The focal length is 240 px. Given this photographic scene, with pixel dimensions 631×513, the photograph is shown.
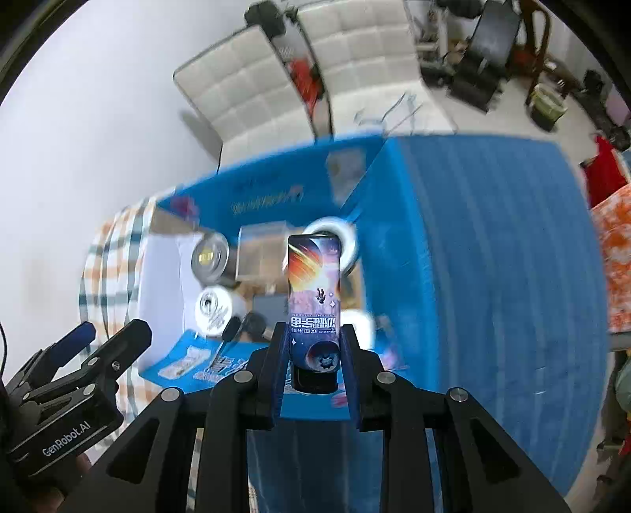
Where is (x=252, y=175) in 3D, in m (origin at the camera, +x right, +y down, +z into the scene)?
(-0.074, -0.111, 0.269)

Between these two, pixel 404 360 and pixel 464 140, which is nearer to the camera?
pixel 404 360

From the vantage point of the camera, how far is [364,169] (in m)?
0.25

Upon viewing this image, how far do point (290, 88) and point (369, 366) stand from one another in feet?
3.33

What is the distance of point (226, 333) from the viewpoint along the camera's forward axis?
0.30 meters

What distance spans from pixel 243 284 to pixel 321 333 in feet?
0.77

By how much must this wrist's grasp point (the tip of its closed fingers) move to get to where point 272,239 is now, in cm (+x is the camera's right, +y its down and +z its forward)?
(-5.3, -7.2, 17.2)

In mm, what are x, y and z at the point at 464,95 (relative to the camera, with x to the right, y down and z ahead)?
(977, -1114, 1046)

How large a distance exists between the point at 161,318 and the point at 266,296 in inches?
6.37

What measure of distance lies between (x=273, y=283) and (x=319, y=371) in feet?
0.67

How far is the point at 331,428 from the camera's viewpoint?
27.4 centimetres

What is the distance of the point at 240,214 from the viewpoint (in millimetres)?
326

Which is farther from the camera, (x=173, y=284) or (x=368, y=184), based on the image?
(x=173, y=284)

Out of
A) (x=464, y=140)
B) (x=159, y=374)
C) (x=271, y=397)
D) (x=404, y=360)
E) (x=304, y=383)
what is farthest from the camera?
(x=464, y=140)

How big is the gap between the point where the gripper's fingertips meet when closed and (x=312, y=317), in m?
0.02

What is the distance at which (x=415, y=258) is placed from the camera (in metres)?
0.20

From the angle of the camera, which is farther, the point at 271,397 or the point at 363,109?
the point at 363,109

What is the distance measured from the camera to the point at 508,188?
0.882 ft

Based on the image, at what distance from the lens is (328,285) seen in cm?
11.6

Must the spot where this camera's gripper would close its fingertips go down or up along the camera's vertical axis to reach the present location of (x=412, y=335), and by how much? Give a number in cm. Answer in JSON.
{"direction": "down", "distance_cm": 2.4}

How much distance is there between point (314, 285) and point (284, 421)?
280mm

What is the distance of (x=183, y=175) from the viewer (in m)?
0.93

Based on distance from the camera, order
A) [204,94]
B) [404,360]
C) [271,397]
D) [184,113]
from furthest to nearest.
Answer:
[184,113]
[204,94]
[404,360]
[271,397]

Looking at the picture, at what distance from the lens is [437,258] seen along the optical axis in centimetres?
28.7

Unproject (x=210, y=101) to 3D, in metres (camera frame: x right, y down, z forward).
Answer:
(-0.422, -0.676, 0.753)

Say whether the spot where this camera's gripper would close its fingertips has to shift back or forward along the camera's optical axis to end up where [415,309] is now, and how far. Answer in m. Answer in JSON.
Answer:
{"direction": "forward", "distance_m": 0.068}

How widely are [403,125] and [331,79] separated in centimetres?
35.1
